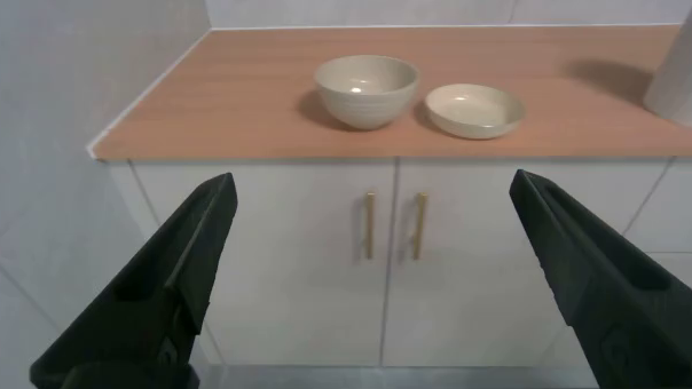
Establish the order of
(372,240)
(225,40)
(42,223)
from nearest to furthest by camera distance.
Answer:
1. (42,223)
2. (372,240)
3. (225,40)

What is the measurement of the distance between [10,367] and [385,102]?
51.4 cm

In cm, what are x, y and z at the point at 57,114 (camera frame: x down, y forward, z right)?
(-9.8, 45.9, -35.5)

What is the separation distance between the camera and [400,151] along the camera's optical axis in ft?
1.62

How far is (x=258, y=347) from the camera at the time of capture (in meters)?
0.88

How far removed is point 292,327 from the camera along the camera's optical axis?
817 mm

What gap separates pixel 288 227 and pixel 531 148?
376 mm

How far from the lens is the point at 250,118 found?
0.55 meters

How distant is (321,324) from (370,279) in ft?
0.62

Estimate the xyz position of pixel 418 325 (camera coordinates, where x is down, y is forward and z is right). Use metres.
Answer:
(0.287, 0.808, 0.159)

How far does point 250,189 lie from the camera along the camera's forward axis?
1.811ft

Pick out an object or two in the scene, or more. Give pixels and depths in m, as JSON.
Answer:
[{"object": "worktop", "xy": [246, 94], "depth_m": 0.620}, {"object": "cabinet doors", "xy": [325, 238], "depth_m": 0.627}]

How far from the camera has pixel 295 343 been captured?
2.840 ft

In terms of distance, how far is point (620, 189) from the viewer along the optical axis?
1.840 ft

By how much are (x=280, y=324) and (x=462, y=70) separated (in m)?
0.64

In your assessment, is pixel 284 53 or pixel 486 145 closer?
pixel 486 145

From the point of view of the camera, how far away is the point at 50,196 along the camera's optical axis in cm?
44.9

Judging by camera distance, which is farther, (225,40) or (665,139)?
(225,40)
